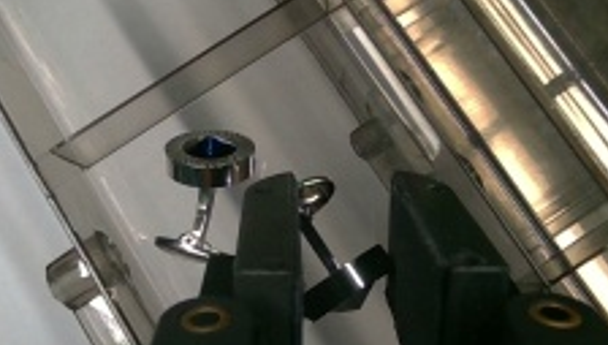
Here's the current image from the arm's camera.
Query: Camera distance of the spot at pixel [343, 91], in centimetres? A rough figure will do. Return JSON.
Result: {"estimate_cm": 20}
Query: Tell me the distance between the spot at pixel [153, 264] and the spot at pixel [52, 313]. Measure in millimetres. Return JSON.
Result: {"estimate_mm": 36}
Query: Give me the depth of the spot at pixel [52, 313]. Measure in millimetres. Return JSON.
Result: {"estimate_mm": 189}
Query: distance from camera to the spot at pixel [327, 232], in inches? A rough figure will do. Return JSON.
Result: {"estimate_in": 8}
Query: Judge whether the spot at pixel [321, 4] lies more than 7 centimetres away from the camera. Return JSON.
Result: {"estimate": true}
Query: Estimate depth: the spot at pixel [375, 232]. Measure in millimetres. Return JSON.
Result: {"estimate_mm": 196}
